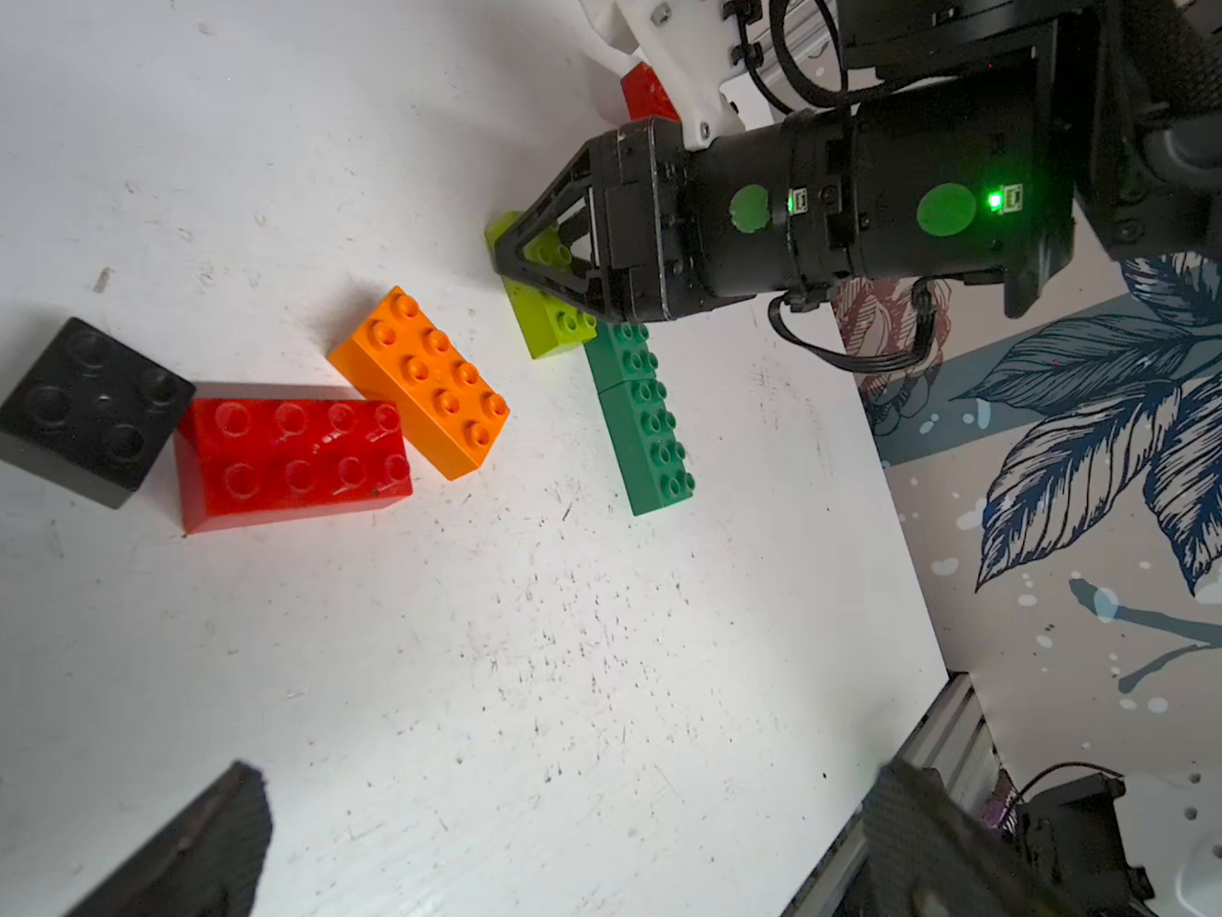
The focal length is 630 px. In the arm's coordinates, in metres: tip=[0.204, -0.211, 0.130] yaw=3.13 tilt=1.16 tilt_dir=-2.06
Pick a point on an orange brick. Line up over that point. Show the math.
Orange brick: pixel (399, 358)
Spot straight below the gripper: (247, 789)
Offset right in the picture ≈ 0.015 m
Offset up in the picture ≈ 0.126 m
Picture right, in the arm's axes = (cos(yaw), sin(yaw)) = (cos(3.13), sin(3.13)) = (-1.000, 0.012)
Picture up, in the arm's axes = (-sin(yaw), cos(yaw)) = (-0.012, -1.000)
Move = offset right × picture right + offset up × picture up = 0.015 × (-1.000, 0.012) + 0.126 × (-0.012, -1.000) = (-0.017, -0.126) m
Goal = tip + move = (0.204, -0.211) + (-0.017, -0.126) = (0.187, -0.337) m
Length of the move = √((-0.017)² + (-0.126)²) = 0.127 m
Lined up already (within 0.02 m)? 0.127 ≥ 0.02, so no
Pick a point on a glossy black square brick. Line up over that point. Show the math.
Glossy black square brick: pixel (84, 420)
Spot straight below the gripper: (247, 789)
Offset right in the picture ≈ -0.064 m
Offset up in the picture ≈ 0.073 m
Picture right, in the arm's axes = (cos(yaw), sin(yaw)) = (cos(3.13), sin(3.13)) = (-1.000, 0.012)
Picture up, in the arm's axes = (-sin(yaw), cos(yaw)) = (-0.012, -1.000)
Move = offset right × picture right + offset up × picture up = -0.064 × (-1.000, 0.012) + 0.073 × (-0.012, -1.000) = (0.063, -0.074) m
Goal = tip + move = (0.204, -0.211) + (0.063, -0.074) = (0.267, -0.285) m
Length of the move = √(0.063² + (-0.074)²) = 0.097 m
Lined up already (within 0.02 m)? 0.097 ≥ 0.02, so no
